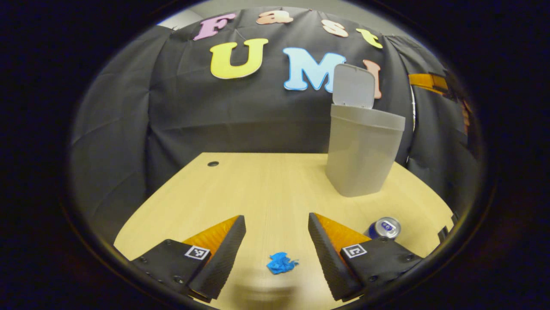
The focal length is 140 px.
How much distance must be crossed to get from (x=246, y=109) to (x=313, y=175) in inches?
20.05

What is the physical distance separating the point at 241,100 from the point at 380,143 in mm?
667

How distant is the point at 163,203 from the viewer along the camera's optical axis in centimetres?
32.0

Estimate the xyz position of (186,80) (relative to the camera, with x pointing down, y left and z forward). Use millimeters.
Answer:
(-518, 510, 558)

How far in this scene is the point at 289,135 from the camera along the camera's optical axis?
769mm

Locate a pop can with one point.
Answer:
(383, 227)

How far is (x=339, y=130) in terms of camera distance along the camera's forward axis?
1.283ft

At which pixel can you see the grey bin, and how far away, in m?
[361,159], 0.320 m

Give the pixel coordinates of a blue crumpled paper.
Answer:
[281,263]

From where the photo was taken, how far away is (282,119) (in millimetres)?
724

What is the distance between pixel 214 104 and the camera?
654 millimetres

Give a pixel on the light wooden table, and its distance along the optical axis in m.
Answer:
[258,185], 0.458 m

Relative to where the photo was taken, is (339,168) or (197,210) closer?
(197,210)

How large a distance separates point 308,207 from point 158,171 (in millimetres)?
1119

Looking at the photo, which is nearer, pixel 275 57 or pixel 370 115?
pixel 370 115

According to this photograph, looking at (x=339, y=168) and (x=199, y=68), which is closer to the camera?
(x=339, y=168)

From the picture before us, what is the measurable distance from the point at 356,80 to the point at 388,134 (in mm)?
333

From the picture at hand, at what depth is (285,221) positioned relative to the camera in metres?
0.30

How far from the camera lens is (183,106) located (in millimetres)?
632

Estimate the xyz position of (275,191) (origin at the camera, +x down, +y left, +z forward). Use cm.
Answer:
(11.8, -0.7, 42.4)

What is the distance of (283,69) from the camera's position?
0.59 metres
